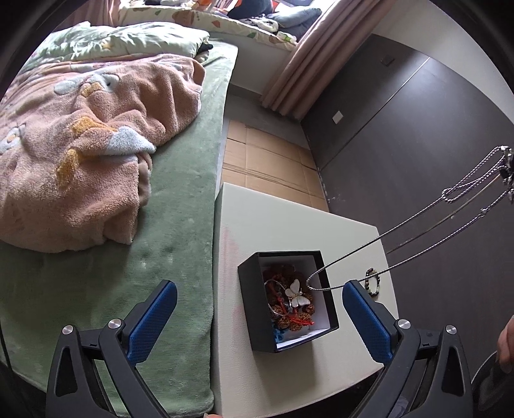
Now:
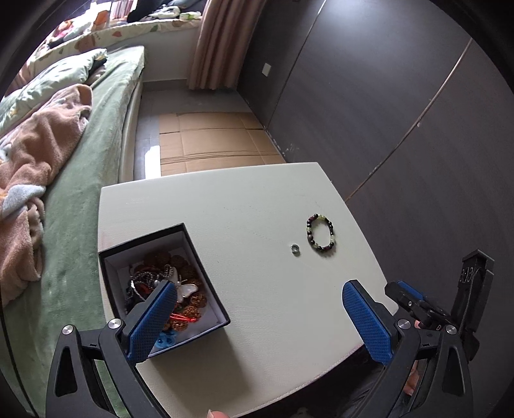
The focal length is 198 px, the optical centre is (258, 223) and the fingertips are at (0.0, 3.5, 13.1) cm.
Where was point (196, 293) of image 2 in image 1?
[310, 304]
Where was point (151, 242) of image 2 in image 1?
[292, 256]
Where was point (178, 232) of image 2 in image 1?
[310, 255]
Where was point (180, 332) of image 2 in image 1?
[293, 332]
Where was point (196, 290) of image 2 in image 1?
[309, 302]
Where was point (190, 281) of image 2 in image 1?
[306, 295]
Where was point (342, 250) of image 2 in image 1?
[381, 299]
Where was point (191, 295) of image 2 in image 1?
[306, 305]
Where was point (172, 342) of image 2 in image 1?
[281, 339]
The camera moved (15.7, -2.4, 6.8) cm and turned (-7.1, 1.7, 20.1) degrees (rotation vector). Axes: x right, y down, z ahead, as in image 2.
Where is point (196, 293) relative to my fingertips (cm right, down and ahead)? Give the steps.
Same point in image 1: (310, 304)
Lens distortion: too large to triangulate
Depth by eye ≈ 19.4 cm
Right of the camera ≈ -6.6 cm
Down from the camera ≈ 7.4 cm
From the fingertips = (right, down, depth) - fingertips = (-6.6, 7.4, 19.4) - (0.0, 3.5, 13.1) = (-6.6, 3.9, 6.3) cm
Would closing now pinch that exact spot? no
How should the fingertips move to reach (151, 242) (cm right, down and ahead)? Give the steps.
Same point in image 1: (292, 256)
Lens distortion: too large to triangulate
Depth by eye ≈ 18.9 cm
Right of the camera ≈ -11.5 cm
Down from the camera ≈ 2.0 cm
From the fingertips = (right, down, depth) - fingertips = (-11.5, 2.0, 18.9) - (0.0, 3.5, 13.1) = (-11.5, -1.5, 5.8) cm
Would closing now pinch that exact spot? no
